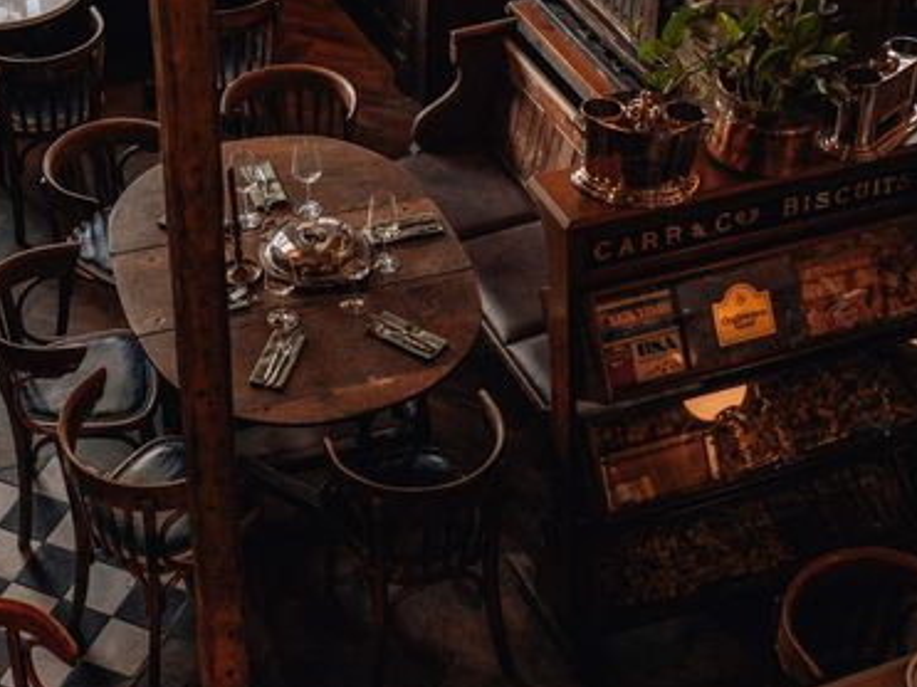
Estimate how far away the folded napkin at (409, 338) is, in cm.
495.3
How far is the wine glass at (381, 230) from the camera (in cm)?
538.7
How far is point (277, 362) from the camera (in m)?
4.86
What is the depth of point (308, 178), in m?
5.59
